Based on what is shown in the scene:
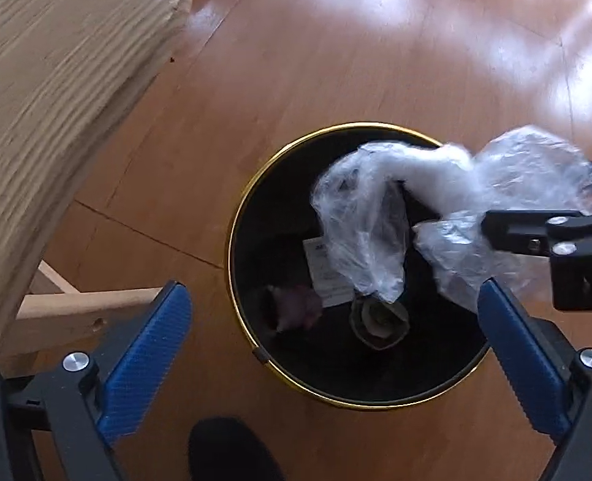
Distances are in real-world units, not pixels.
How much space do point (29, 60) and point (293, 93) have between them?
0.566 m

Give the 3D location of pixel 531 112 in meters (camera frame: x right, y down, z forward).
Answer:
(0.504, -0.260, 0.660)

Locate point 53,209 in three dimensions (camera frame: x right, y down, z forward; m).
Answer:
(-0.081, -0.007, 0.107)

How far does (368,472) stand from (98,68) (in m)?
0.572

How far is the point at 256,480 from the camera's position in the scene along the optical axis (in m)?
0.413

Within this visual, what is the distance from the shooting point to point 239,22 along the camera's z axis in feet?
2.227

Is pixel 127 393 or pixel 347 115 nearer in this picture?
pixel 127 393

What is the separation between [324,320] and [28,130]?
43.8 cm

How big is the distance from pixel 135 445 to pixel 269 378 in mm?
235

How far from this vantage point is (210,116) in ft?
2.013

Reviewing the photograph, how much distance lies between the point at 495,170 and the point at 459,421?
0.497 metres

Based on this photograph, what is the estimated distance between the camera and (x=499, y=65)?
2.265 ft

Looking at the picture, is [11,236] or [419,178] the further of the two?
[419,178]

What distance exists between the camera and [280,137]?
609 mm

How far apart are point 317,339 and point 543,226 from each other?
394mm

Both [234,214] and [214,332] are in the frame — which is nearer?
[234,214]

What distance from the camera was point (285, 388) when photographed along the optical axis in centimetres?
50.6

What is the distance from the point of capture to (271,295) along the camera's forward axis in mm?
483

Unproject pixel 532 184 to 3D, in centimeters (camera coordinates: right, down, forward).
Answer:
(10.6, -2.2, 14.4)

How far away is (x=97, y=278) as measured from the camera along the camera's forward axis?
1.731 ft

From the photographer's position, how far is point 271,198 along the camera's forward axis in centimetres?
36.0

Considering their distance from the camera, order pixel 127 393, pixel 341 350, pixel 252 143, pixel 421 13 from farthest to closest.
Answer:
pixel 421 13, pixel 252 143, pixel 341 350, pixel 127 393

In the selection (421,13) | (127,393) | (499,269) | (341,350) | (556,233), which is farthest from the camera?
(421,13)
